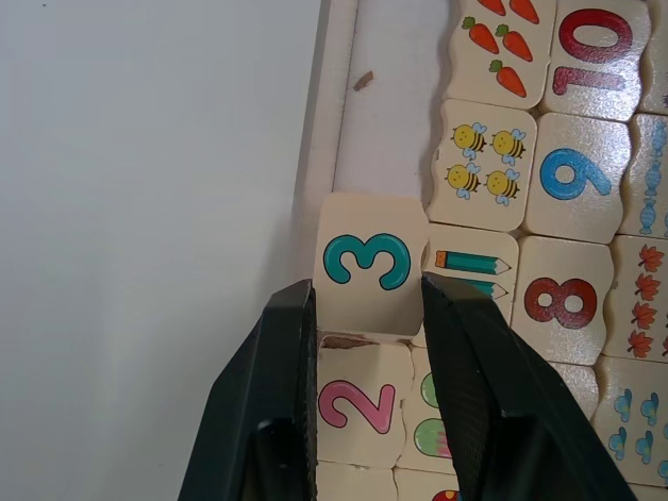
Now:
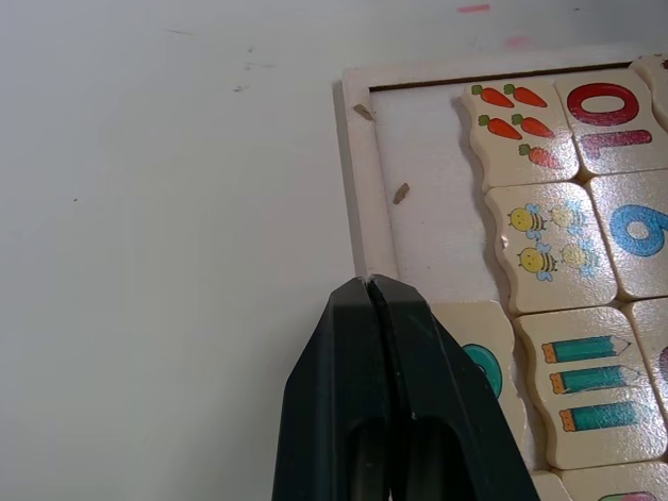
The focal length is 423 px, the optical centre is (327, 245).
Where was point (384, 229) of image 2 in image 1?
[336, 113]
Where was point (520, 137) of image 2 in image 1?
[497, 52]
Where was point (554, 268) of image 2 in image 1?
[475, 189]
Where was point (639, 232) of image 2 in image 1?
[565, 176]
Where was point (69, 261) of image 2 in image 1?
[36, 72]
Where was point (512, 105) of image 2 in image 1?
[503, 13]
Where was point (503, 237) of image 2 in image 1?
[440, 149]
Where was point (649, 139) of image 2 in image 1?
[620, 87]
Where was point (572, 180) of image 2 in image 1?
[528, 110]
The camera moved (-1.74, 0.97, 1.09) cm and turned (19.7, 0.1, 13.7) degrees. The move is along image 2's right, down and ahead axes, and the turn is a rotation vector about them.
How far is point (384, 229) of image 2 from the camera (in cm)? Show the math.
In image 1: (336, 113)
Lens distortion: small
Corrected for the turn = (336, 113) rotated by (-19.7, -0.1, -13.7) degrees = (322, 263)
Parallax in x = 322 − 384 = -62 px
Pixels from centre = 322 − 327 = -5 px
Depth = (focal length × move right − pixels from centre × move ahead) ÷ parallax = (423 × (-1.74) − (-5) × 1.09) ÷ (-62) = (-736.02 − (-5.45)) ÷ (-62) = -730.57 ÷ (-62) = 11.8 cm
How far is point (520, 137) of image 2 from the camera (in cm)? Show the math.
In image 1: (497, 52)
Lens distortion: small
Corrected for the turn = (497, 52) rotated by (-19.7, -0.1, -13.7) degrees = (450, 178)
Parallax in x = 450 − 520 = -70 px
Pixels from centre = 450 − 327 = 123 px
Depth = (focal length × move right − pixels from centre × move ahead) ÷ parallax = (423 × (-1.74) − 123 × 1.09) ÷ (-70) = (-736.02 − 134.07) ÷ (-70) = -870.09 ÷ (-70) = 12.4 cm
